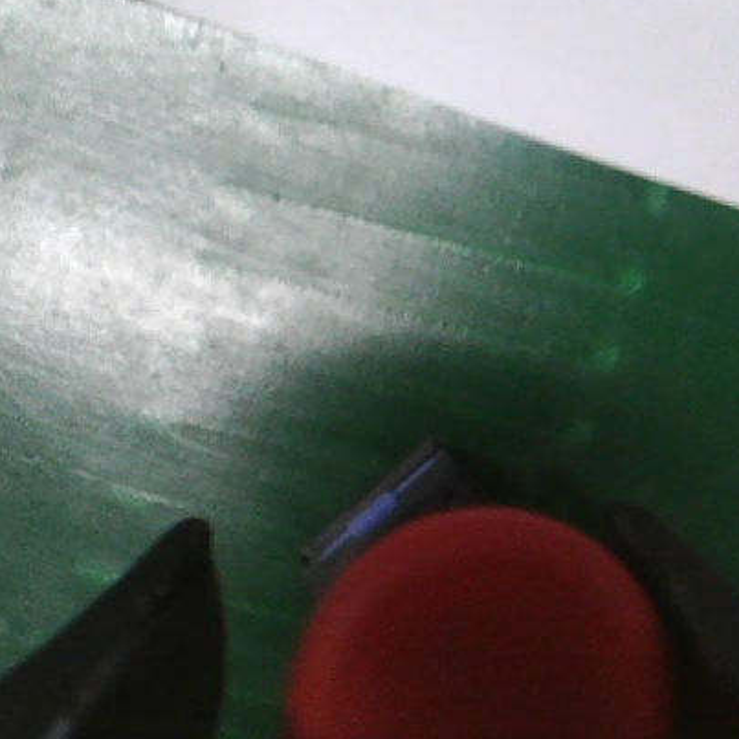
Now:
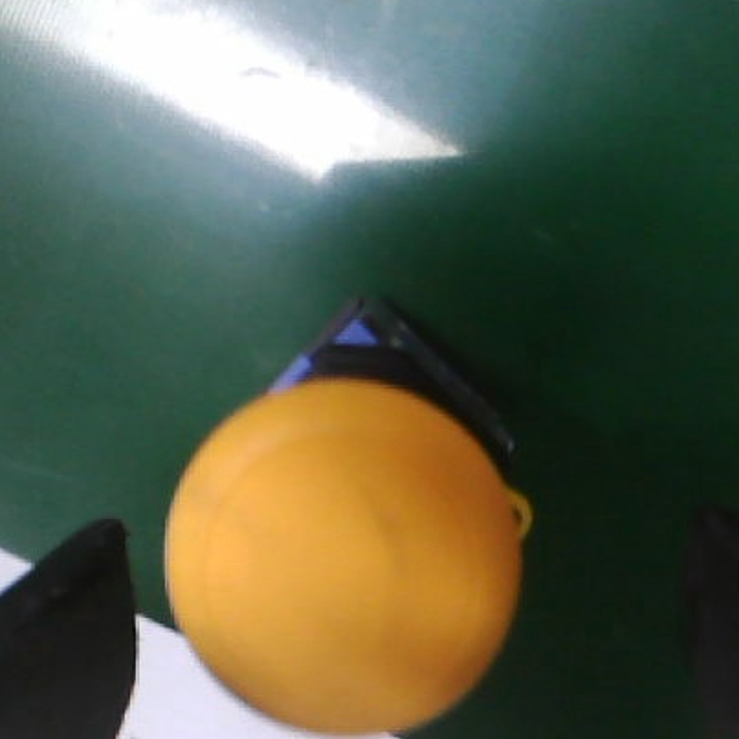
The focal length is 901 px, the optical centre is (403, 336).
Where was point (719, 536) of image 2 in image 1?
on the gripper
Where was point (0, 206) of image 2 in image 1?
[50, 484]
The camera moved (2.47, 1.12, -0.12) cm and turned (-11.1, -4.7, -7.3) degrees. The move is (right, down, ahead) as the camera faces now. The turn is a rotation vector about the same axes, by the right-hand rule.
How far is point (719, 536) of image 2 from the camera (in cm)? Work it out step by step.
Match in image 1: it moves with the camera, so can't triangulate
Depth by eye ≈ 10.4 cm
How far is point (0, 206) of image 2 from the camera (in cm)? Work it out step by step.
Match in image 1: (50, 484)
Lens distortion: small
Corrected for the turn = (50, 484) rotated by (11.1, 4.7, 7.3) degrees = (131, 267)
Shift in x = 131 - 0 = 131 px
Pixels from centre = 131 - 403 = -272 px
Depth = (focal length · move right - pixels from centre · move ahead) / shift = (901 · 2.47 - (-272) · (-0.12)) / 131 = (2225.47 - 32.64) / 131 = 2192.83 / 131 = 16.7 cm
